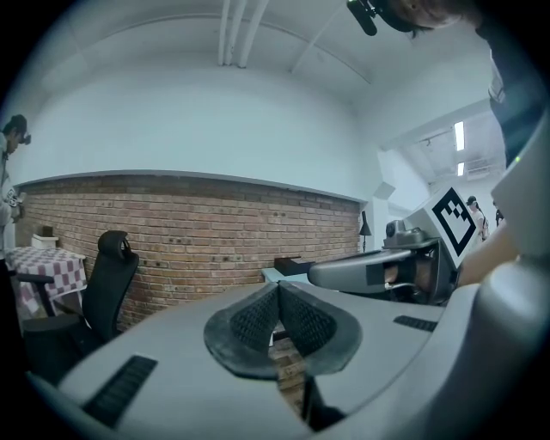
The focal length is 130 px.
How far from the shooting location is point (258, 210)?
1.030m

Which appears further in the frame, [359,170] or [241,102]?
[359,170]

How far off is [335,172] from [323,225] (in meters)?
0.554

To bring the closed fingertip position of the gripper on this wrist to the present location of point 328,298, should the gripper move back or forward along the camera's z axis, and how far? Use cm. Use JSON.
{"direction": "back", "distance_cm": 3.9}

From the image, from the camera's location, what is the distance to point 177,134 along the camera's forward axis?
708 millimetres

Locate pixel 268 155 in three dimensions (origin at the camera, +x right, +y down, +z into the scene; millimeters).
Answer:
(-58, -479, 952)

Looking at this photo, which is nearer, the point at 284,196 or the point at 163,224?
the point at 163,224

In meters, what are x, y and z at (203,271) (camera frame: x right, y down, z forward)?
(-0.531, 0.398, 0.838)

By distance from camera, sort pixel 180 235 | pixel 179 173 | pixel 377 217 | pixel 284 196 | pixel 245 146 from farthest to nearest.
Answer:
pixel 377 217, pixel 284 196, pixel 245 146, pixel 180 235, pixel 179 173

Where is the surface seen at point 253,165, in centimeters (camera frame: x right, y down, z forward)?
(-16.7, -38.1, 90.3)

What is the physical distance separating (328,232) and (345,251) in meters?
0.352

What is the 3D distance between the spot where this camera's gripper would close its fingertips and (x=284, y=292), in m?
0.016

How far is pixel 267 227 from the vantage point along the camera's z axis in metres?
1.047

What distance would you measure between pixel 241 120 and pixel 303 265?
4.009 feet

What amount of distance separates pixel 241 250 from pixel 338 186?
3.506 feet

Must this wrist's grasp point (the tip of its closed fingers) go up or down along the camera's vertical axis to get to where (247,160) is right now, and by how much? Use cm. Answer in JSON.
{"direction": "up", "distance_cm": 47.2}

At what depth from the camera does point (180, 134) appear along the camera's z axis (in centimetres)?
71.9

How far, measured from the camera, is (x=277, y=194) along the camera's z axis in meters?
1.102

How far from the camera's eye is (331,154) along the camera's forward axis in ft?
3.973

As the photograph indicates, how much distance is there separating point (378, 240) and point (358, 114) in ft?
6.086

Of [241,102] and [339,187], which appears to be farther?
[339,187]

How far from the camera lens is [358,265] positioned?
111 mm

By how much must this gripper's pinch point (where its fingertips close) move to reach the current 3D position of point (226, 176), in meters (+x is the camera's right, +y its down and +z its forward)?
(-0.354, -0.341, 0.745)

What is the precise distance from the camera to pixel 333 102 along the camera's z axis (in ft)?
4.493

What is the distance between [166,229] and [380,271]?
1.108 m

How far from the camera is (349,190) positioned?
4.136 feet

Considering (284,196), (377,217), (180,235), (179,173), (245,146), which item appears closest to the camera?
(179,173)
